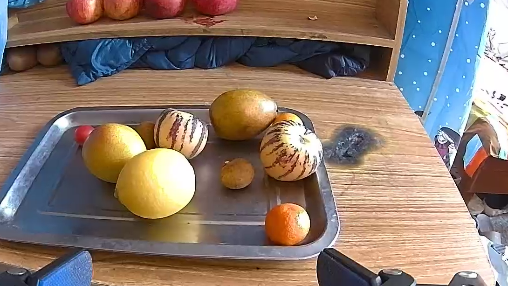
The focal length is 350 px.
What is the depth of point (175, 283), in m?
0.24
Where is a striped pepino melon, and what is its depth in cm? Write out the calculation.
Pixel: (290, 149)
Endpoints: (259, 150), (322, 150)
Apparent size = 322 - 259 = 63 px
True size ≈ 5.5 cm
Depth = focal length × true size / apparent size = 350 × 5.5 / 63 = 30.6 cm
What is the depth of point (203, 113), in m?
0.39
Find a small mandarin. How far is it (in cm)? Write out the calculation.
Pixel: (287, 224)
Endpoints: (264, 224), (310, 224)
Apparent size = 310 - 264 = 46 px
True size ≈ 3.5 cm
Depth = focal length × true size / apparent size = 350 × 3.5 / 46 = 26.6 cm
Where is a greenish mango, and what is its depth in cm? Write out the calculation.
Pixel: (242, 114)
Endpoints: (209, 115), (276, 115)
Apparent size = 276 - 209 = 67 px
True size ≈ 6.7 cm
Depth = focal length × true size / apparent size = 350 × 6.7 / 67 = 35.0 cm
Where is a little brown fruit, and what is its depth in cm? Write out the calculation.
Pixel: (236, 173)
Endpoints: (220, 174), (255, 174)
Apparent size = 255 - 220 = 35 px
True size ≈ 3.0 cm
Depth = focal length × true size / apparent size = 350 × 3.0 / 35 = 30.0 cm
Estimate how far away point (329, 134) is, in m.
0.37
